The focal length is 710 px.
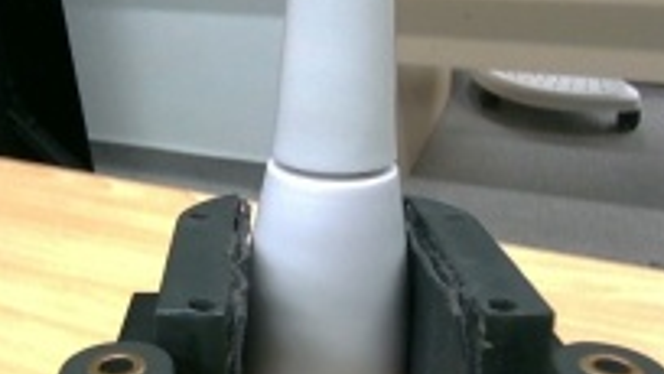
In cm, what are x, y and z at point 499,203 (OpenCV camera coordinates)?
(32.7, 3.4, 145.0)

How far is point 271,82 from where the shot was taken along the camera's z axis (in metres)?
1.443

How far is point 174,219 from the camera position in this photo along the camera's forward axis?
0.423m

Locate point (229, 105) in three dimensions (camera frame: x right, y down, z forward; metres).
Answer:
(-0.222, -0.173, 1.503)

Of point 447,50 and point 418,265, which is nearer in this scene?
point 418,265

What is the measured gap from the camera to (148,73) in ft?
5.030

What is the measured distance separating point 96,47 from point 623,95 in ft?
3.857

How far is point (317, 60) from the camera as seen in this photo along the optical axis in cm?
8.7

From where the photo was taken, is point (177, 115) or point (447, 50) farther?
point (177, 115)

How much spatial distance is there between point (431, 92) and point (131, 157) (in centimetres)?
70.7

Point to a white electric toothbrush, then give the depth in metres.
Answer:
[327, 278], 0.089 metres

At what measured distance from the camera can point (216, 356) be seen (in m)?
0.075

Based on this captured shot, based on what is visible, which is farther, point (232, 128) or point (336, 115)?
point (232, 128)

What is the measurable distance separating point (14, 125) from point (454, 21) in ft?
2.944

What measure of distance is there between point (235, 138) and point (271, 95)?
0.143m

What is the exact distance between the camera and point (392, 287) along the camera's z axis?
93mm

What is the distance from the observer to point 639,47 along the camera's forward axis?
3.934 ft

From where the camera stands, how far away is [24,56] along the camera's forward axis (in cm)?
139.4
